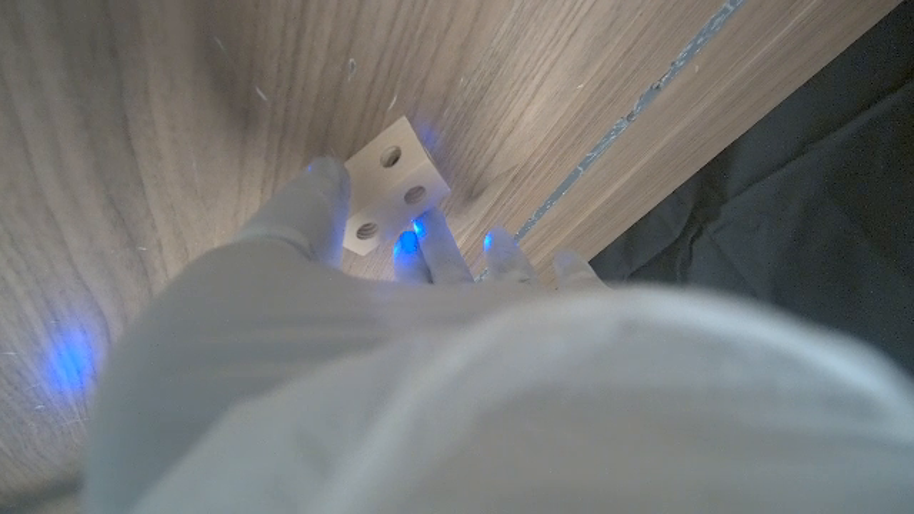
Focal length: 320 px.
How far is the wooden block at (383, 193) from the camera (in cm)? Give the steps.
Real size ≈ 4.1 cm
Edges: (354, 156), (407, 223)
Apparent size = sqrt((407 - 354)^2 + (223 - 156)^2) = 85 px
Depth = focal length * real size / apparent size = 320 * 4.1 / 85 = 15.4 cm
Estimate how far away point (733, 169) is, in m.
0.41
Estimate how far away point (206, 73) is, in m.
0.11
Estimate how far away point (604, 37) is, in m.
0.17
